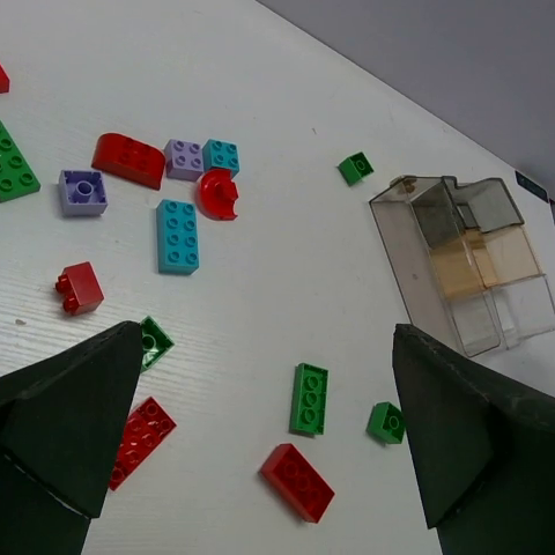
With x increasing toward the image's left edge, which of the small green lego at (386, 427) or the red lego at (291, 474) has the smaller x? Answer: The small green lego.
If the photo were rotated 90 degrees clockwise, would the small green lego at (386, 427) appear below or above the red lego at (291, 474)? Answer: Below.
